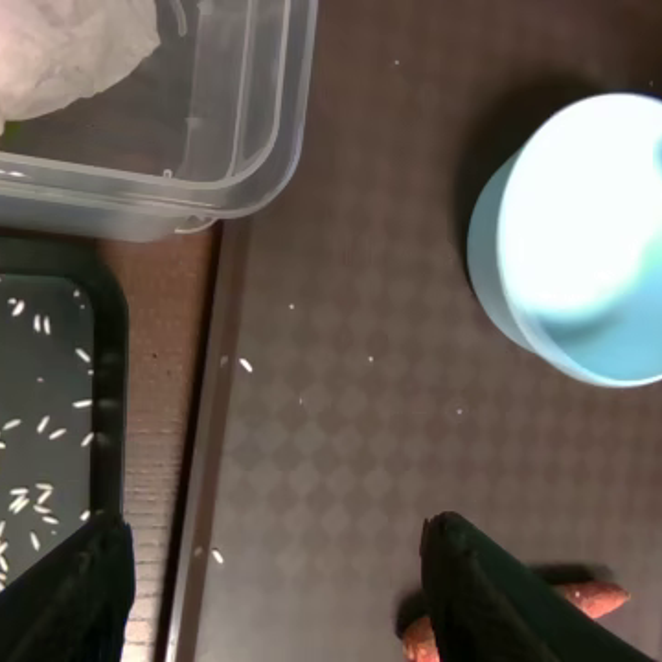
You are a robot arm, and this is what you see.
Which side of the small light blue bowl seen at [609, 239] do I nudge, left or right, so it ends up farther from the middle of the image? Left
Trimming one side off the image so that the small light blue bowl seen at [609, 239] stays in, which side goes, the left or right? Left
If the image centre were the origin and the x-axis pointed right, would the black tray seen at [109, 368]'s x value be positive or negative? Negative
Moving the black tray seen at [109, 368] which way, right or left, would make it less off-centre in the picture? Right
